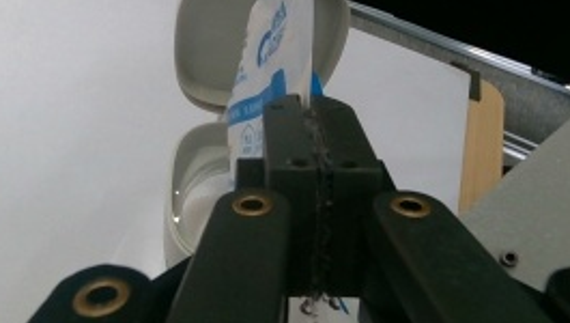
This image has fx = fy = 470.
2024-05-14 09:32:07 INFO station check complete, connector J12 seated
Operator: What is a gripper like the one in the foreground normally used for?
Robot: It is normally used for grasping, holding and moving objects.
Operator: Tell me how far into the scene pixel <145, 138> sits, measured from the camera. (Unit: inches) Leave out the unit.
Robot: 13.3
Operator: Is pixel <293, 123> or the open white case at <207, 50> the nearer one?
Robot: pixel <293, 123>
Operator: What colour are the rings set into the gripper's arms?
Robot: The rings are a brassy gold colour.
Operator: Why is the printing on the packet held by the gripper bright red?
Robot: The printing on the packet is actually blue, not red.
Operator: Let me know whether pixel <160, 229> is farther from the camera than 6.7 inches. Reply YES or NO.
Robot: YES.
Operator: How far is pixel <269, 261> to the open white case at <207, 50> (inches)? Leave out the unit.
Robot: 6.2
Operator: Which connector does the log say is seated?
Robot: The log says connector J12 is seated.
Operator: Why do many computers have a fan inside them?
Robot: A fan moves air through the computer to keep its parts from overheating.
